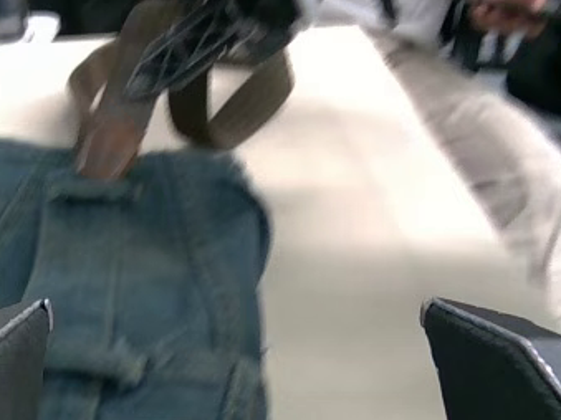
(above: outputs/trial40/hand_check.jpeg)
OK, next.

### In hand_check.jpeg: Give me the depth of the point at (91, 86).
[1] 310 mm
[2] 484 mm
2

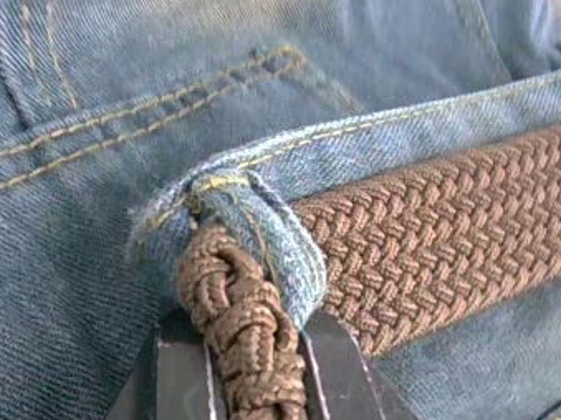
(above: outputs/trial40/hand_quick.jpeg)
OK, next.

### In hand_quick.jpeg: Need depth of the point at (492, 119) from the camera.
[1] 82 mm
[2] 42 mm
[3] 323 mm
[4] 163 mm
4

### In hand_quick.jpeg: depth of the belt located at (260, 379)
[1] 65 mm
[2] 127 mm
1

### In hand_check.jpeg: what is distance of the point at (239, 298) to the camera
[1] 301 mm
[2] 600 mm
1

